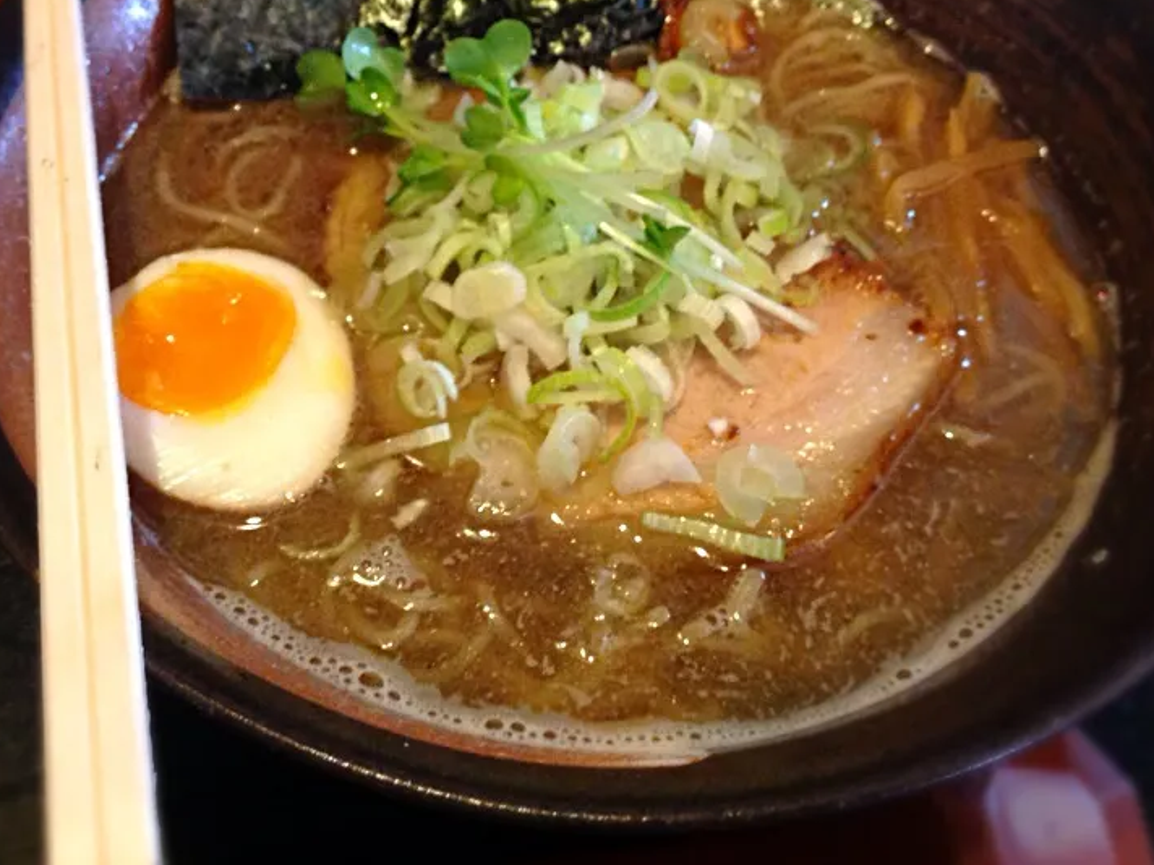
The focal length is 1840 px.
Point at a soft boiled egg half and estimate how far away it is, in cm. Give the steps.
Location: (230, 378)
Endpoints: (185, 255), (276, 501)
Apparent size = √((276 - 185)² + (501 - 255)²) = 262 px
True size ≈ 4.5 cm
Distance = focal length · true size / apparent size = 1840 · 4.5 / 262 = 31.6 cm
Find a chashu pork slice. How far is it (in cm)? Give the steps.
Location: (804, 407)
Endpoints: (571, 524), (944, 329)
Apparent size = √((944 - 571)² + (524 - 329)²) = 421 px
True size ≈ 7.5 cm
Distance = focal length · true size / apparent size = 1840 · 7.5 / 421 = 32.8 cm
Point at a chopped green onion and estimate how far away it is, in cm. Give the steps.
Location: (717, 535)
Endpoints: (641, 517), (785, 553)
Apparent size = √((785 - 641)² + (553 - 517)²) = 148 px
True size ≈ 2.5 cm
Distance = focal length · true size / apparent size = 1840 · 2.5 / 148 = 31.1 cm
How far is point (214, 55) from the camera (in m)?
0.35
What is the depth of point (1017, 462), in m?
0.32
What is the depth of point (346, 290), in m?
0.33
